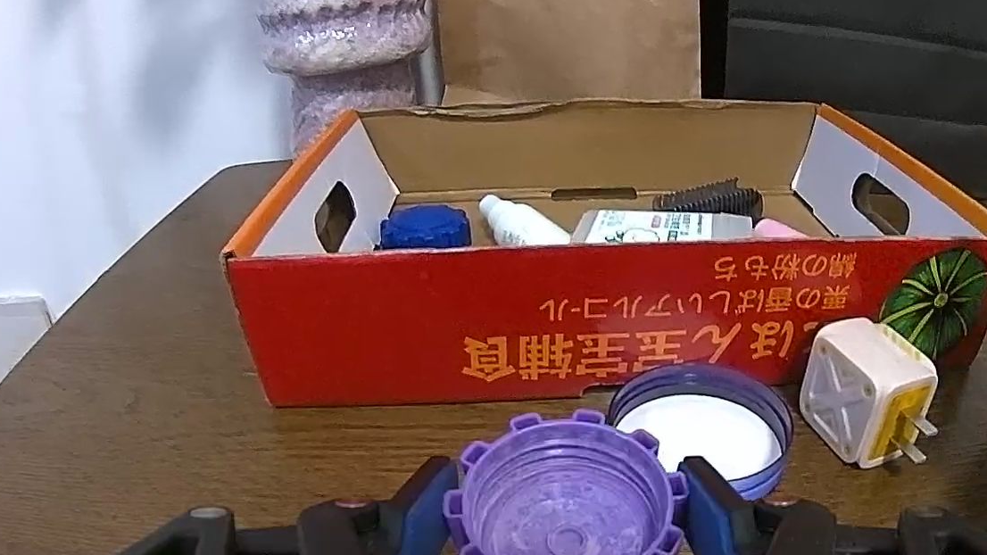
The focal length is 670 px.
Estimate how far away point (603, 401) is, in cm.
26.3
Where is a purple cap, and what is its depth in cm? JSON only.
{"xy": [564, 529], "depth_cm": 13.6}
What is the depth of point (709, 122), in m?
0.435
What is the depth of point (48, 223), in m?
0.605
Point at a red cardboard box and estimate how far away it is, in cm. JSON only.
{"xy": [484, 319], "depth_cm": 24.0}
